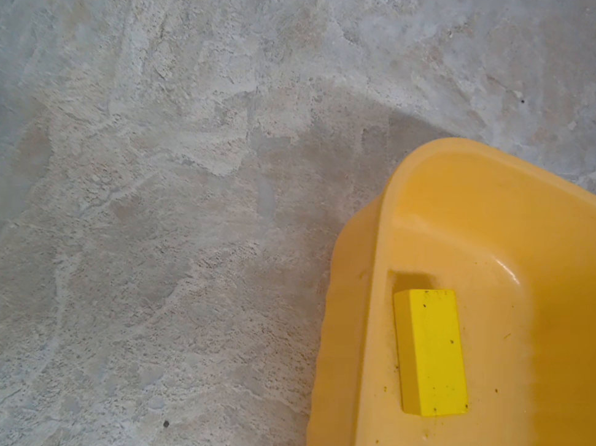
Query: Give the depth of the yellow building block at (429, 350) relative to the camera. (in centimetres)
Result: 20.8 cm
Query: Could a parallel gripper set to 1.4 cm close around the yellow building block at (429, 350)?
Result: No
